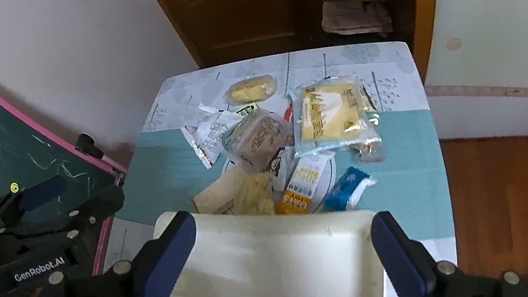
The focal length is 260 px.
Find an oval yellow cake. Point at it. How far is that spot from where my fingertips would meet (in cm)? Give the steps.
Where the fingertips would meet: at (285, 214), depth ≈ 12.9 cm
Oval yellow cake: at (251, 90), depth ≈ 51.2 cm
Ahead = object depth - fingertip depth = 51.2 - 12.9 = 38.3 cm
Right of the fingertips ≈ -6.6 cm
Down from the fingertips ≈ -14.5 cm
Straight-line distance = sqrt(ahead^2 + right^2 + down^2) = sqrt(38.3^2 + (-6.6)^2 + (-14.5)^2) = 41.5 cm
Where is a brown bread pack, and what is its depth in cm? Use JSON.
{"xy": [259, 136], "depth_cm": 42.7}
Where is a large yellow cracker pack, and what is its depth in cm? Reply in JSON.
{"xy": [331, 113], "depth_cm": 39.4}
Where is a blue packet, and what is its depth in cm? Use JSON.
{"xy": [348, 187], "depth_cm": 36.2}
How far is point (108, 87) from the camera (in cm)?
98.6
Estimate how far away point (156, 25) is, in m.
1.250
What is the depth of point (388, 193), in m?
0.363
